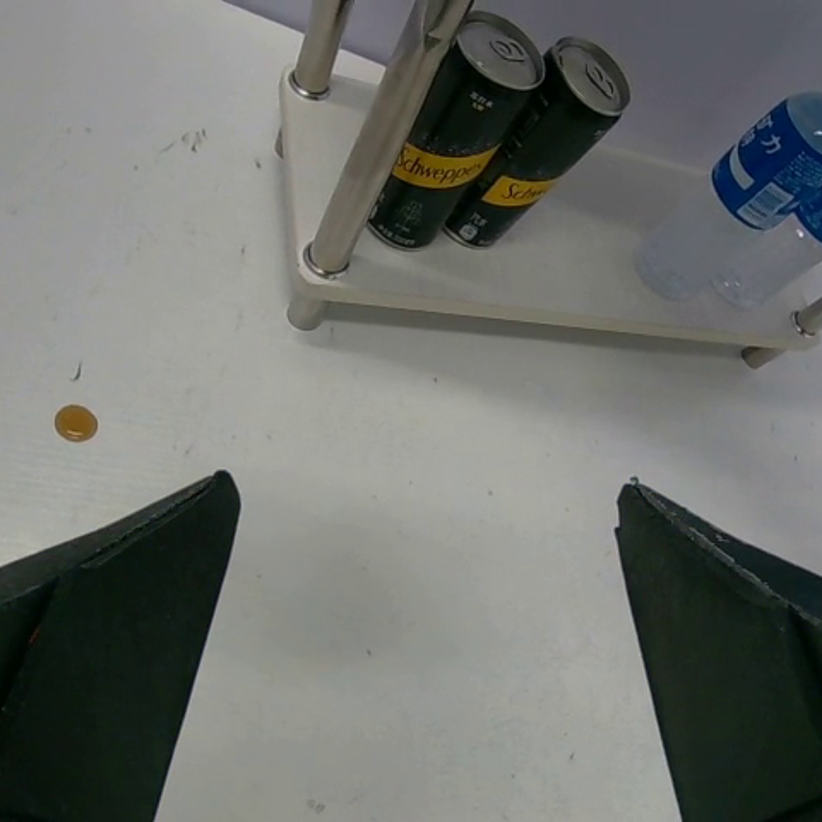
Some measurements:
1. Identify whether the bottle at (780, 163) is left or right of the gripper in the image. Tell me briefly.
Right, no doubt.
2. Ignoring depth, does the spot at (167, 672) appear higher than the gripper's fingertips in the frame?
No.
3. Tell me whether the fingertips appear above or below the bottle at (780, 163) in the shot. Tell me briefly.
The fingertips appear below the bottle at (780, 163) in the shot.
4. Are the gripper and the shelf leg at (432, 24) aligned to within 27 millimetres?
yes
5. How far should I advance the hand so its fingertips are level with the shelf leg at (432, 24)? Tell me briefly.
Approx. 224 millimetres.
